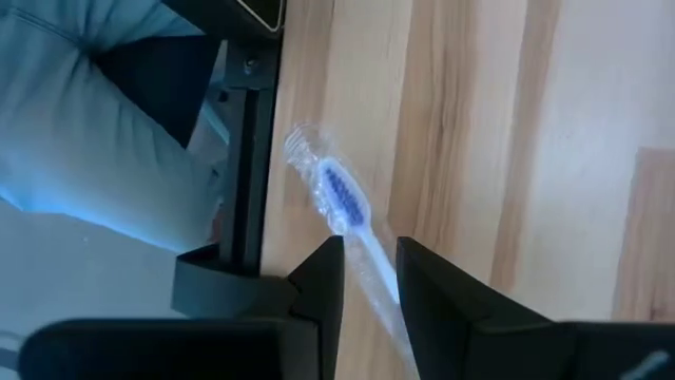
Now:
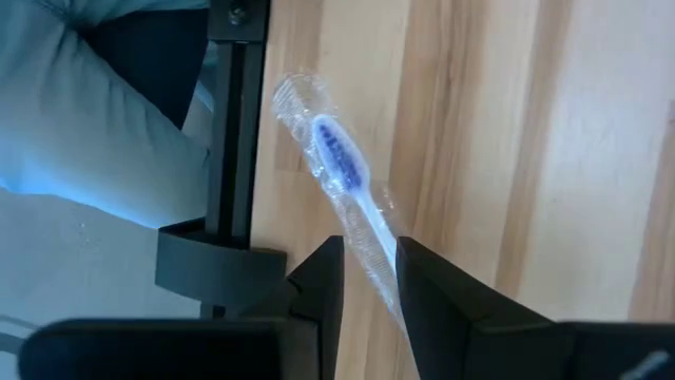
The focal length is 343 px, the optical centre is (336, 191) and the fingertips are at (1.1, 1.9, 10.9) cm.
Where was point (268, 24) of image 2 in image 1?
[278, 74]
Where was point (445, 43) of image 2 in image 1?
[437, 96]
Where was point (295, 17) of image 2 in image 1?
[303, 72]
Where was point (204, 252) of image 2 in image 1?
[218, 280]
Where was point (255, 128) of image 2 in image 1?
[266, 165]
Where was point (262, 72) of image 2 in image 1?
[272, 115]
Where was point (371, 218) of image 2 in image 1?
[373, 252]
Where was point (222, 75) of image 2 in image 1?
[235, 117]
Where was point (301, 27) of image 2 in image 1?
[308, 82]
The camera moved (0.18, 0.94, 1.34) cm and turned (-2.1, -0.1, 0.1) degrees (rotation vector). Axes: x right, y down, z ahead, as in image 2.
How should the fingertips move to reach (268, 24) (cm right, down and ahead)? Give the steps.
Match in image 1: (278, 74)
Lens distortion: small
Without the rotation = (278, 74) rotated by (2.1, 0.1, -0.1) degrees = (278, 60)
Disparity in y = 60 - 24 = 36 px
Pixels from centre = 60 - 191 = -131 px
Depth = (focal length * move down - pixels from centre * move ahead) / disparity = (343 * 0.94 - (-131) * 1.34) / 36 = (322.42 - (-175.54)) / 36 = 497.96 / 36 = 13.8 cm
Right of the camera = (x - centre x) * depth / focal length = (268 - 336) * 13.8 / 343 = -2.7 cm
Down from the camera = (y - centre y) * depth / focal length = (24 - 191) * 13.8 / 343 = -6.7 cm
Offset = (right, down, depth) - fingertips = (-2.7, -6.7, 13.8) - (1.1, 1.9, 10.9) = (-3.8, -8.6, 2.9) cm
Would the fingertips close on that exact spot? no
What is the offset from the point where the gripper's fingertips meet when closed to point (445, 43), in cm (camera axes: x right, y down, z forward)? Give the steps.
Match in image 1: (437, 96)
Lens distortion: small
Without the rotation = (437, 96) rotated by (2.1, 0.1, -0.1) degrees = (439, 82)
Disparity in y = 82 - 43 = 39 px
Pixels from centre = 82 - 191 = -109 px
Depth = (focal length * move down - pixels from centre * move ahead) / disparity = (343 * 0.94 - (-109) * 1.34) / 39 = (322.42 - (-146.06)) / 39 = 468.48 / 39 = 12.0 cm
Right of the camera = (x - centre x) * depth / focal length = (445 - 336) * 12.0 / 343 = 3.8 cm
Down from the camera = (y - centre y) * depth / focal length = (43 - 191) * 12.0 / 343 = -5.2 cm
Offset = (right, down, depth) - fingertips = (3.8, -5.2, 12.0) - (1.1, 1.9, 10.9) = (2.7, -7.1, 1.1) cm
Would the fingertips close on that exact spot? no
